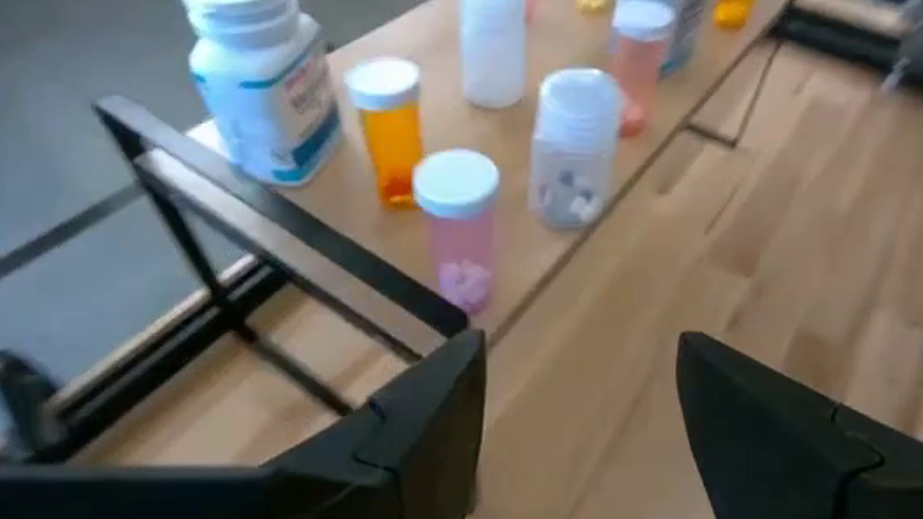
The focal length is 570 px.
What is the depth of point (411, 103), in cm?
21.4
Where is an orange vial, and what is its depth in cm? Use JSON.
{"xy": [384, 80], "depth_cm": 21.0}
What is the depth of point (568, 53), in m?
0.348
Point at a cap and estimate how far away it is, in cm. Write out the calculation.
Position in the image: (457, 171)
Endpoints: (413, 184), (497, 184)
Apparent size = 497 − 413 = 84 px
Actual size ≈ 2.6 cm
Distance from the camera = focal length × actual size ÷ apparent size = 570 × 2.6 ÷ 84 = 17.6 cm
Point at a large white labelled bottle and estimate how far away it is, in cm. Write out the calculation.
Position in the image: (255, 58)
Endpoints: (197, 86), (325, 58)
Apparent size = √((325 − 197)² + (86 − 58)²) = 131 px
Actual size ≈ 5.1 cm
Distance from the camera = focal length × actual size ÷ apparent size = 570 × 5.1 ÷ 131 = 22.2 cm
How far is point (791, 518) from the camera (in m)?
0.069
